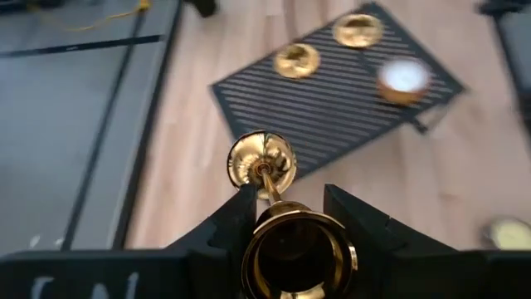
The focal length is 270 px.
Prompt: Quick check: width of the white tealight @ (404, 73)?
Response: ~5.7 cm.

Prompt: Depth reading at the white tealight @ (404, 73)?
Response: ~35.3 cm.

